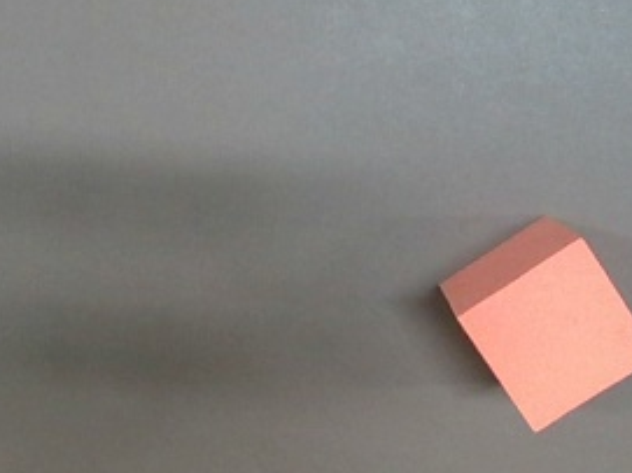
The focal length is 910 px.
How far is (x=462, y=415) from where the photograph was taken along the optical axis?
1.431 feet

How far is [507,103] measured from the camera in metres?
0.41

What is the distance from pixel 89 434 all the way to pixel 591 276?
0.818 feet

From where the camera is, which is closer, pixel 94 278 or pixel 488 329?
pixel 488 329

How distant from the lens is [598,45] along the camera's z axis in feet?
1.33

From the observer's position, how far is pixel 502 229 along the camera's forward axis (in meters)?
0.42

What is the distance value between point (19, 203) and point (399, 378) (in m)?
0.20

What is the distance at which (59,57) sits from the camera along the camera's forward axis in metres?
0.41

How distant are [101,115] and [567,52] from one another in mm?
215

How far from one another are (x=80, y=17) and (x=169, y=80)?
5.0 centimetres

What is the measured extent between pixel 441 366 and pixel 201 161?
149 millimetres

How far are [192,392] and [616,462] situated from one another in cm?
20.7

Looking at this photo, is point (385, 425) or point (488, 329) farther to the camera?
point (385, 425)

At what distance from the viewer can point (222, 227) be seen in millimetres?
424

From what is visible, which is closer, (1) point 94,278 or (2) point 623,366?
(2) point 623,366

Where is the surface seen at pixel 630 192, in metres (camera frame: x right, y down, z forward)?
(0.144, -0.020, 0.416)

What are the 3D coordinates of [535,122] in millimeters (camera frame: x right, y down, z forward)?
(99, -52, 411)

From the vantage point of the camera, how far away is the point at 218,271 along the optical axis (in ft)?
1.40

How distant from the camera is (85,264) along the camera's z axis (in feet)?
1.41

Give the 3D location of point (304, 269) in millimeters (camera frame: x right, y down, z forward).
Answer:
(-6, 15, 426)

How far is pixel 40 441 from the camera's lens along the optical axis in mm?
445
